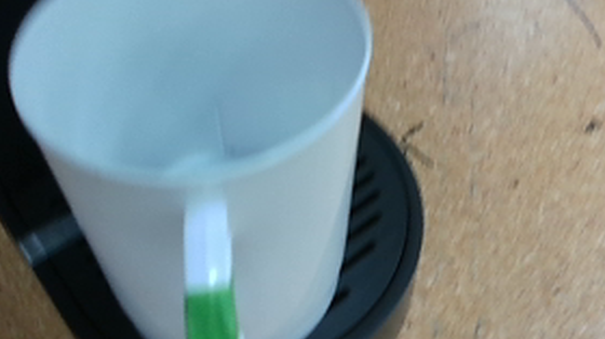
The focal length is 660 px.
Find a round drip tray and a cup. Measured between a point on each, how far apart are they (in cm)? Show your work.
Round drip tray: at (385, 229), depth: about 20.5 cm
Cup: at (191, 111), depth: about 19.2 cm
Offset across the image: about 6.9 cm
Depth offset = 20.5 - 19.2 = 1.3 cm
Total distance = sqrt(offset across the image^2 + depth offset^2) = sqrt(6.9^2 + 1.3^2) = 7.0 cm
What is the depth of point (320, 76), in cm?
16.7
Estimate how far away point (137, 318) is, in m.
0.169
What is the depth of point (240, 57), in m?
0.180
